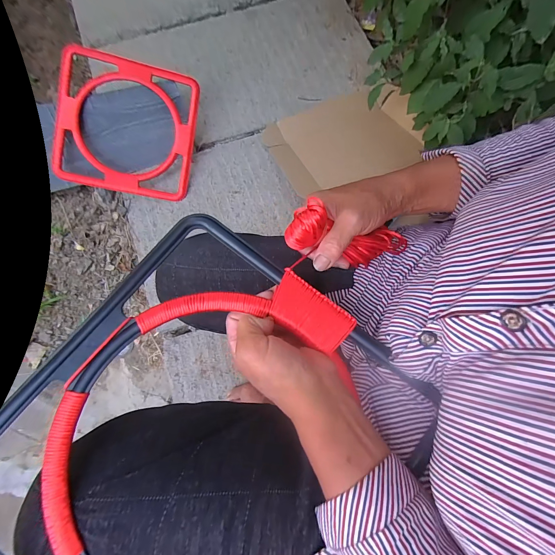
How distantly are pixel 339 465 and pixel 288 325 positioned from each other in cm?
12.1

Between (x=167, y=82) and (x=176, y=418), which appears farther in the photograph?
(x=167, y=82)

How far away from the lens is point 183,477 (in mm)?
256

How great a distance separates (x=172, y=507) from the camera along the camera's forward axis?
0.240 meters

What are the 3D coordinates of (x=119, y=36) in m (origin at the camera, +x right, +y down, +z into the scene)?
(-0.520, -0.794, 0.956)

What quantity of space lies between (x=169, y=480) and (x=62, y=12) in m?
1.496

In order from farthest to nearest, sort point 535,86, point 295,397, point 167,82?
point 167,82, point 535,86, point 295,397

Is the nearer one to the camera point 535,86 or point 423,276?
point 423,276

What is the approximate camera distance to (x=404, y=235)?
0.358 metres

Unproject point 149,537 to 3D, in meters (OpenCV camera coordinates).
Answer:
(-0.101, 0.205, 0.229)

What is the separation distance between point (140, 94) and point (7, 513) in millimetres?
1112

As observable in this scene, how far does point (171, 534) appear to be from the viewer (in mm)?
232

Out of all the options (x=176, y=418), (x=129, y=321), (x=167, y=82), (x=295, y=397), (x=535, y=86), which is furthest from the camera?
(x=167, y=82)

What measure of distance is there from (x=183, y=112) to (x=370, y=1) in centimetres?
65.9

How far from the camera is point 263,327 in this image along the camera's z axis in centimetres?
25.8

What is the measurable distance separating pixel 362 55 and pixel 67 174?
3.029 feet

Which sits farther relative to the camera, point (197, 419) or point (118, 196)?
point (118, 196)

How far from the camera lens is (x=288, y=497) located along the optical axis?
258 millimetres

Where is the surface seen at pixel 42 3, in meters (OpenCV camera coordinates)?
(-0.839, -0.981, 1.036)

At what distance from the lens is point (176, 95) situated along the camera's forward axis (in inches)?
30.75

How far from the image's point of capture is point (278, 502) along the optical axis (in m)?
0.254

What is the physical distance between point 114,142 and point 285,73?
0.545 m

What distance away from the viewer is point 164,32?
0.960m
